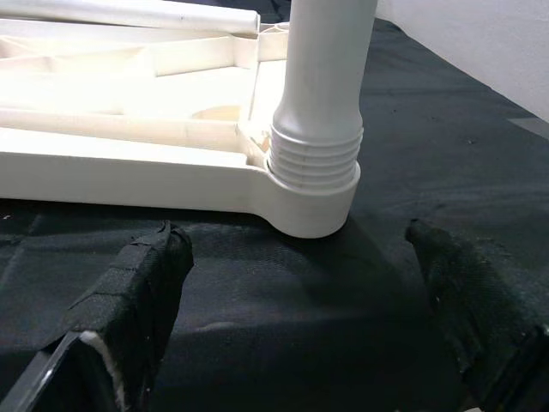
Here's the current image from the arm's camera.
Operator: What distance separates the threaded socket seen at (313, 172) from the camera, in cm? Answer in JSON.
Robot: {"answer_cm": 18.1}
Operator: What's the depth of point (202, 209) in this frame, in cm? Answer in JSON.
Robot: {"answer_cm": 21.7}
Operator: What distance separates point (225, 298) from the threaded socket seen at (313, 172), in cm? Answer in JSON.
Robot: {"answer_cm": 7.9}
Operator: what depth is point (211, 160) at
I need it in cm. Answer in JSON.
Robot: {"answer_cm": 20.0}
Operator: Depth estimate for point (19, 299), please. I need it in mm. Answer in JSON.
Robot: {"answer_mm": 170}
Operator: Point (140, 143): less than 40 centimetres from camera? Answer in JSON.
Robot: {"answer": true}
